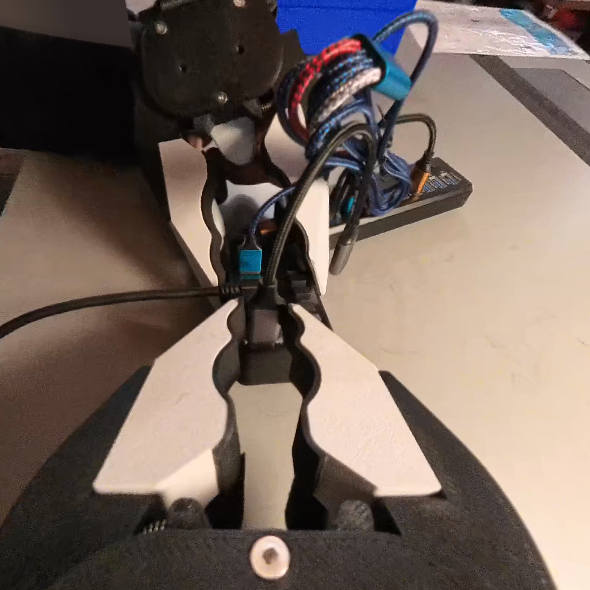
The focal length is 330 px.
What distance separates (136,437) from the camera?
2.67 inches

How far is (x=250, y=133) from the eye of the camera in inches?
7.97

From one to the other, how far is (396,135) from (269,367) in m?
0.34

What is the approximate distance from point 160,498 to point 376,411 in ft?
0.17

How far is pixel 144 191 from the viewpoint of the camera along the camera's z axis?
287 mm

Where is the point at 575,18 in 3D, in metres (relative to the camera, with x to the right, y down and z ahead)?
(1.401, -1.369, 1.963)

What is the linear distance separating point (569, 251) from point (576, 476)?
19.6 centimetres

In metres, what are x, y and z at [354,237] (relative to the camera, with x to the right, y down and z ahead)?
(0.032, -0.030, 0.193)

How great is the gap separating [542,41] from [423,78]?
30.1 cm

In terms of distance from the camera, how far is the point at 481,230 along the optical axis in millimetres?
307

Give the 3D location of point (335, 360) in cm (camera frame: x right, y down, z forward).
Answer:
(1.2, 2.1, 9.9)

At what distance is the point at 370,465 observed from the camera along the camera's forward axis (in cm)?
6.6

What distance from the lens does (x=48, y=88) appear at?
272 millimetres

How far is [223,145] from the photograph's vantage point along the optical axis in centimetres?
20.2

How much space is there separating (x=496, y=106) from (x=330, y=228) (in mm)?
363

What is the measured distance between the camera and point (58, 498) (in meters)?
0.05

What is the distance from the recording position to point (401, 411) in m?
0.08

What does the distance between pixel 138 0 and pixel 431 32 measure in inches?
20.22
